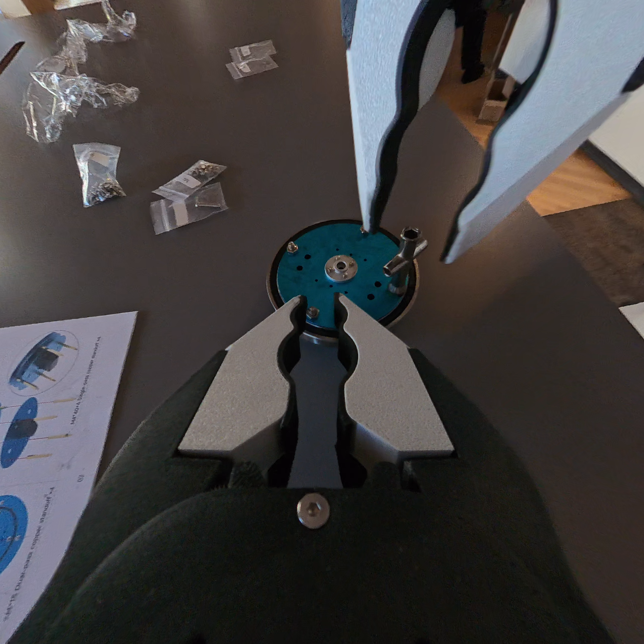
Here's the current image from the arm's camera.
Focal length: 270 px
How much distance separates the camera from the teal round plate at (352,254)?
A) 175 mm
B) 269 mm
A)
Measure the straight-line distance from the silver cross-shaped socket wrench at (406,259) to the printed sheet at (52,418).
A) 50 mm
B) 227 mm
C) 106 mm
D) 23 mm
B)
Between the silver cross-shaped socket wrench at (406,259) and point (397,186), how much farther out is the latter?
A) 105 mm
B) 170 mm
A)
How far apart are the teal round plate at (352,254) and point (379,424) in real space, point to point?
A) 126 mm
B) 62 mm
A)
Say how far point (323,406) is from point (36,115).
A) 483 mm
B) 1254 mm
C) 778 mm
A)
